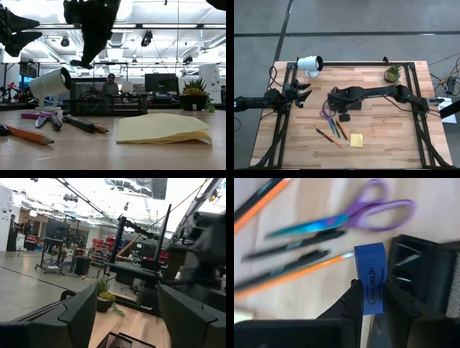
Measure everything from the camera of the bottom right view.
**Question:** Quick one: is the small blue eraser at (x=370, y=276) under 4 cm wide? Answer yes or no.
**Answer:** yes

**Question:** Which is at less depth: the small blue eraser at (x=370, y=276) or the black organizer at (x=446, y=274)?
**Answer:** the small blue eraser

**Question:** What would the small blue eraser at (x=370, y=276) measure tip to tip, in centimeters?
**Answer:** 4.9 cm

